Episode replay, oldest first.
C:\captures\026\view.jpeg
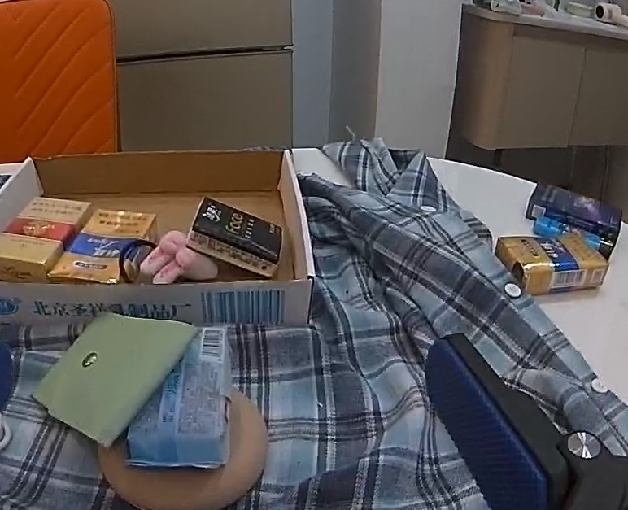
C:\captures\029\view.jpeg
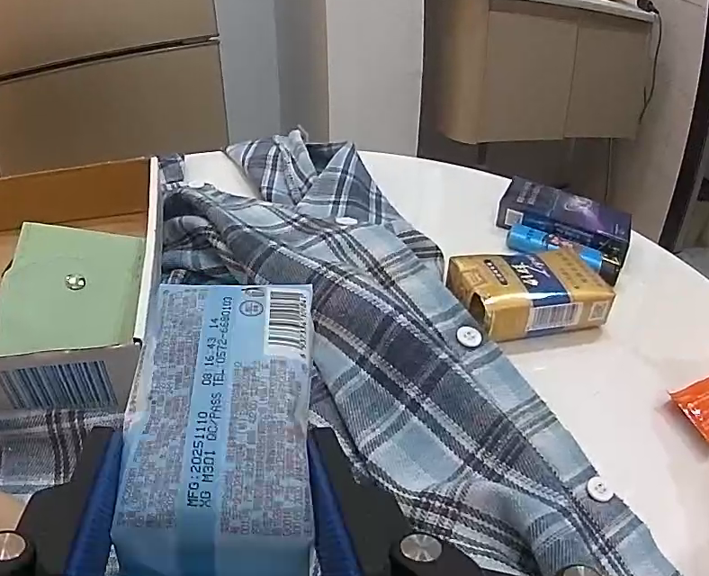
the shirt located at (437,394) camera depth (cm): 21
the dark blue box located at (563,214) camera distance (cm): 36
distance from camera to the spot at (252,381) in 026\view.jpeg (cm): 27
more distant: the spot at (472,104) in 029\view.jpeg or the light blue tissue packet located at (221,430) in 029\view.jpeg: spot at (472,104) in 029\view.jpeg
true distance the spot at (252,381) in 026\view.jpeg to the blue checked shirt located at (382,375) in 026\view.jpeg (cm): 7
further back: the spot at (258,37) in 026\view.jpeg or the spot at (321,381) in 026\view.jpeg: spot at (258,37) in 026\view.jpeg
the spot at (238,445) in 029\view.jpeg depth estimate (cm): 11
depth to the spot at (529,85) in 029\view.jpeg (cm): 134
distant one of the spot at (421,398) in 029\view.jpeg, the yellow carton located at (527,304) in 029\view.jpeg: yellow carton located at (527,304) in 029\view.jpeg
